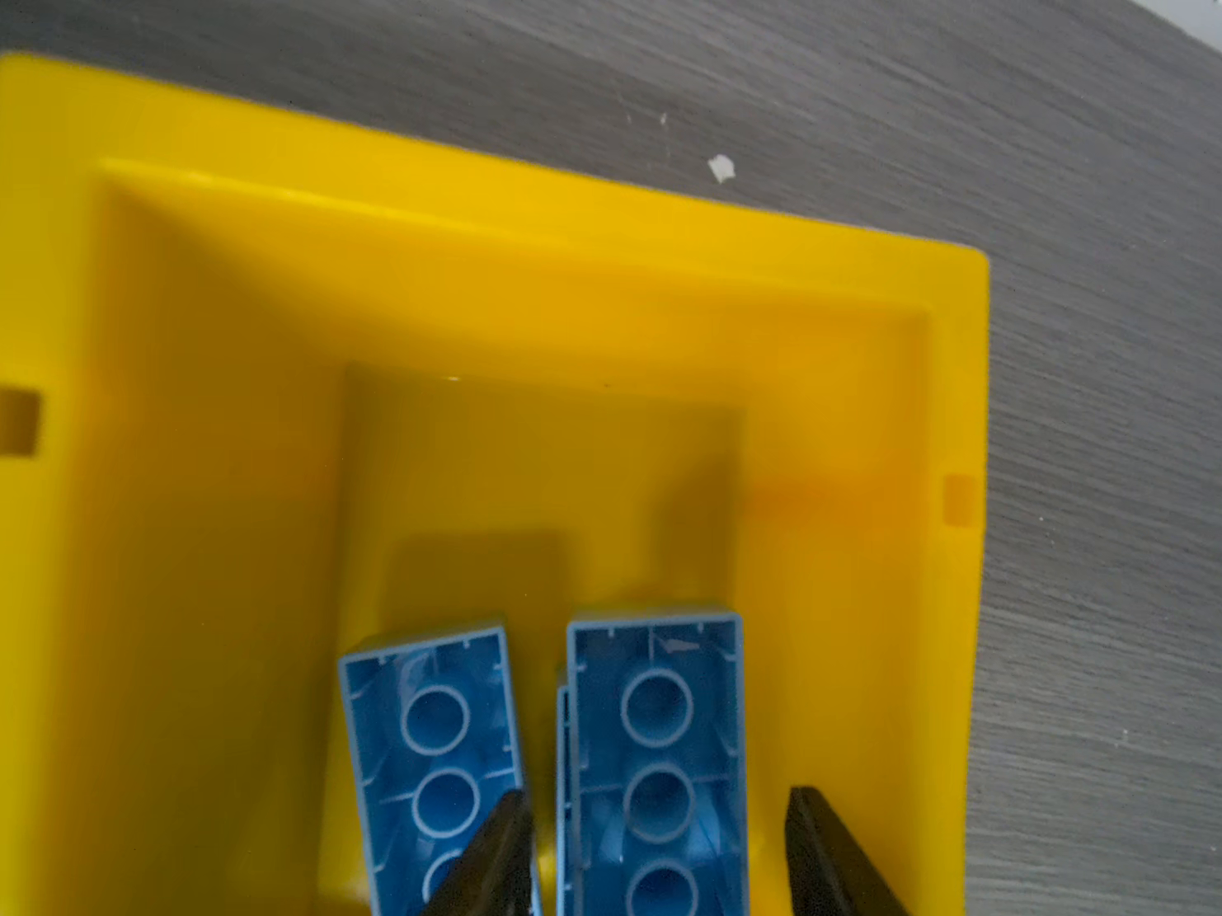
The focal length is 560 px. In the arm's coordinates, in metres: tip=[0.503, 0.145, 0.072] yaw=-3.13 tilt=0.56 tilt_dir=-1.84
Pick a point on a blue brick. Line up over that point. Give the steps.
Blue brick: at (655, 711)
Spot straight below the gripper: (656, 802)
Error right in the image ≈ 0.000 m
Error up in the image ≈ 0.015 m
Image right, in the arm's axes = (cos(yaw), sin(yaw)) = (cos(-3.13), sin(-3.13)) = (-1.000, -0.012)
Image up, in the arm's axes = (-sin(yaw), cos(yaw)) = (0.012, -1.000)
Move = error right × image right + error up × image up = 0.000 × (-1.000, -0.012) + 0.015 × (0.012, -1.000) = (0.000, -0.015) m
Target = tip + move = (0.503, 0.145) + (0.000, -0.015) = (0.503, 0.130) m
Distance to move = √(0.000² + (-0.015)²) = 0.015 m
Lined up before the move (within 0.02 m)? 0.015 < 0.02, so yes
